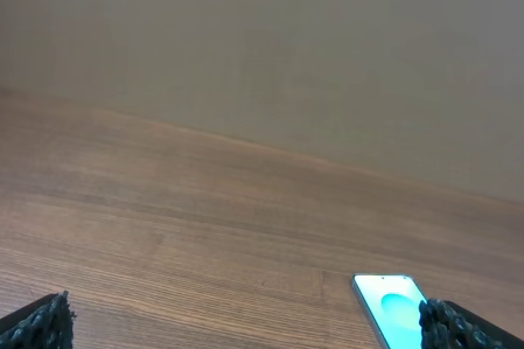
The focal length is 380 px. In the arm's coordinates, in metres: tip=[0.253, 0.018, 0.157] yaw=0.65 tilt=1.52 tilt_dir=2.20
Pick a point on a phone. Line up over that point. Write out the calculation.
Phone: at (390, 294)
Spot straight below the gripper: below the image
Offset right in the image ≈ 0.172 m
Offset up in the image ≈ 0.201 m
Image right, in the arm's axes = (cos(yaw), sin(yaw)) = (cos(0.65), sin(0.65)) = (0.796, 0.605)
Image up, in the arm's axes = (-sin(yaw), cos(yaw)) = (-0.605, 0.796)
Move = offset right × image right + offset up × image up = 0.172 × (0.796, 0.605) + 0.201 × (-0.605, 0.796) = (0.015, 0.264) m
Target = tip + move = (0.253, 0.018) + (0.015, 0.264) = (0.268, 0.282) m
Length of the move = √(0.015² + 0.264²) = 0.264 m
Lined up before moving (within 0.02 m)? 0.264 ≥ 0.02, so no
